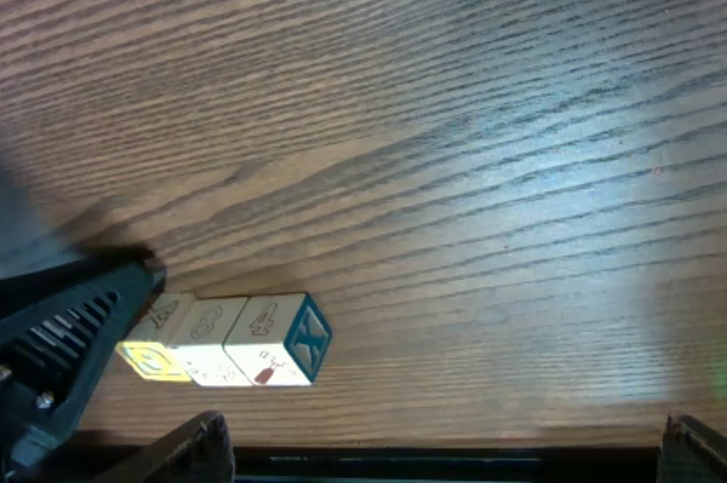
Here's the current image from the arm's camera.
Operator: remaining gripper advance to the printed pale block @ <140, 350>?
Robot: Approximately 5.5 inches
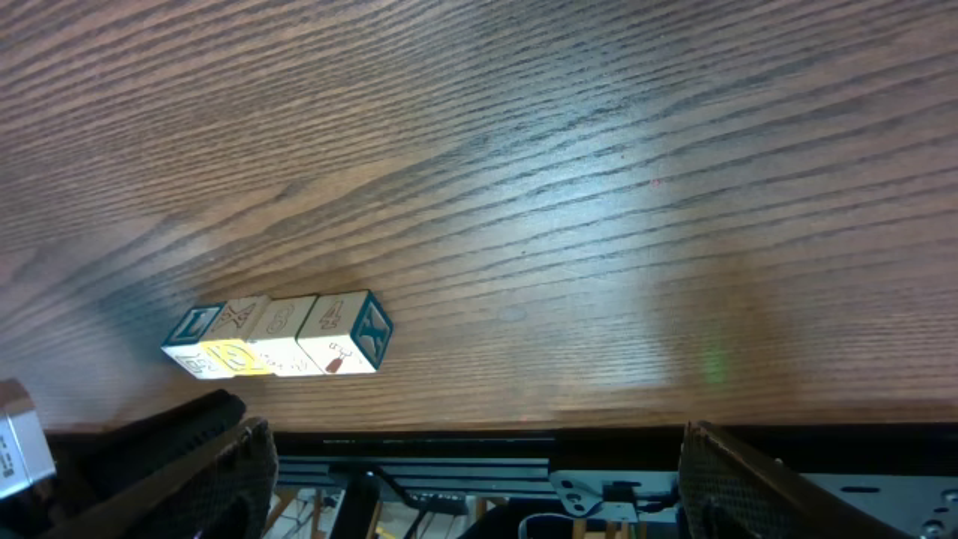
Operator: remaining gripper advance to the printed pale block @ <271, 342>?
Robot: Approximately 5.1 inches
